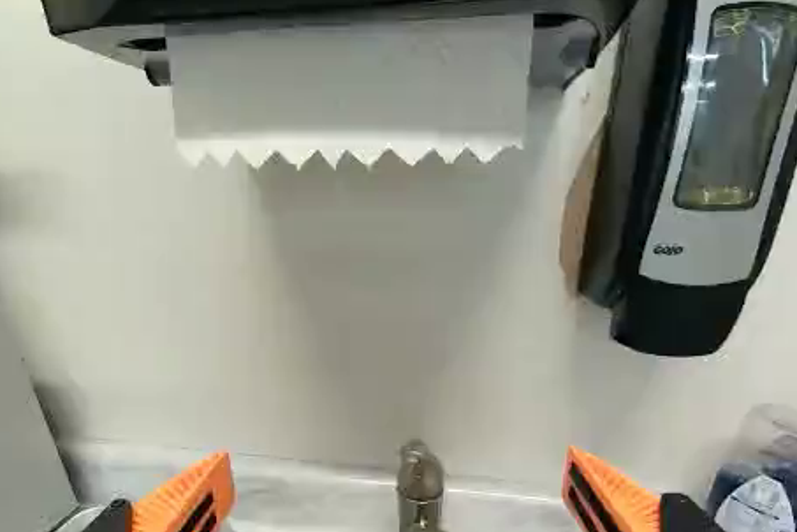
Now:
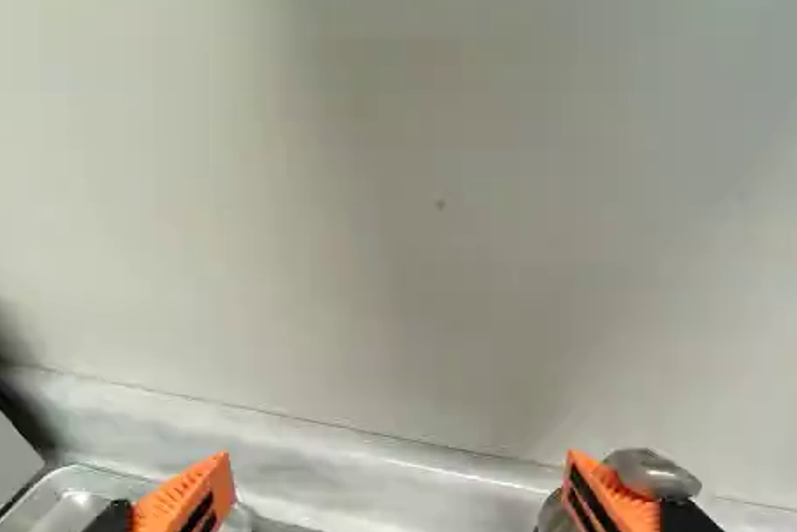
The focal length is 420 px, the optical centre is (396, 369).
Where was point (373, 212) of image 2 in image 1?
[313, 325]
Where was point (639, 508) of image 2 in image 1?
moved
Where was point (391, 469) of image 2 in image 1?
[330, 483]
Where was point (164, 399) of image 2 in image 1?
[177, 451]
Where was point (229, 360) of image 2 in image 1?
[227, 417]
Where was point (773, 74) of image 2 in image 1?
[464, 267]
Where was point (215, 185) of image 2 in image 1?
[232, 315]
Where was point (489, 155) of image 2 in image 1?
[363, 299]
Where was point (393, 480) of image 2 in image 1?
[331, 491]
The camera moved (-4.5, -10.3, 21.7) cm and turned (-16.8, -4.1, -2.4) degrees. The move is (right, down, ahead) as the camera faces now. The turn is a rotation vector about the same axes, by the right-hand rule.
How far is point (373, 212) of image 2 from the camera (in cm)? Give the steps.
Match in image 1: (313, 325)
Lens distortion: small
With the camera's turn undone = (313, 325) rotated by (16.8, 4.1, 2.4) degrees = (343, 191)
Parallax in x = 343 − 373 = -30 px
Pixels from centre = 343 − 396 = -53 px
Depth = (focal length × move right − pixels from centre × move ahead) ÷ parallax = (420 × (-4.5) − (-53) × 21.7) ÷ (-30) = (-1890 − (-1150.1)) ÷ (-30) = -739.9 ÷ (-30) = 24.7 cm
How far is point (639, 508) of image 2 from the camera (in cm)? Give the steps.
Match in image 1: it moved, so can't triangulate
Estimated depth ≈ 13.6 cm
